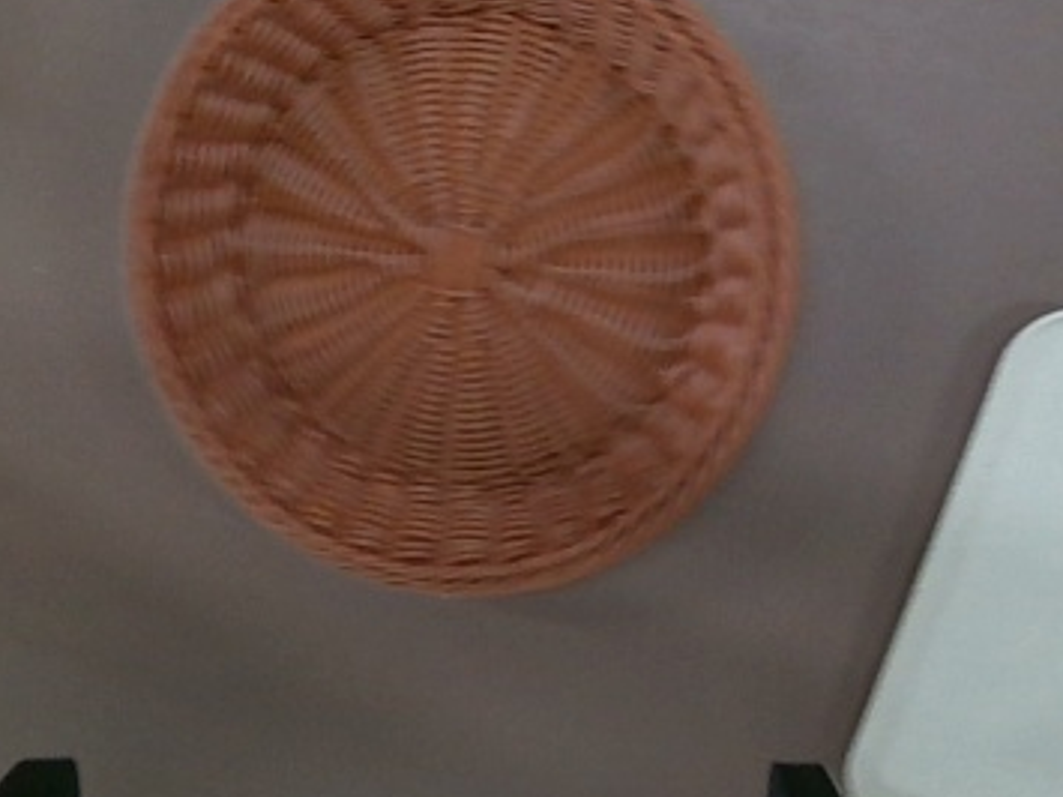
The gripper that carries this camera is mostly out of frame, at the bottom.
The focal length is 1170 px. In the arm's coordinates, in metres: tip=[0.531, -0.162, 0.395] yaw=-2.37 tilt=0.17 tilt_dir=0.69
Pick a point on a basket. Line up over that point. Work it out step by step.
Basket: pixel (459, 247)
Going straight down, the gripper lands at: (627, 390)
Offset right in the picture ≈ -0.077 m
Offset up in the picture ≈ 0.066 m
Picture right, in the arm's axes = (cos(yaw), sin(yaw)) = (cos(-2.37), sin(-2.37)) = (-0.717, -0.697)
Picture up, in the arm's axes = (-sin(yaw), cos(yaw)) = (0.697, -0.717)
Move = offset right × picture right + offset up × picture up = -0.077 × (-0.717, -0.697) + 0.066 × (0.697, -0.717) = (0.101, 0.006) m
Goal = tip + move = (0.531, -0.162) + (0.101, 0.006) = (0.632, -0.156) m
Distance to move = √(0.101² + 0.006²) = 0.101 m
Already lined up (within 0.02 m)? 0.101 ≥ 0.02, so no
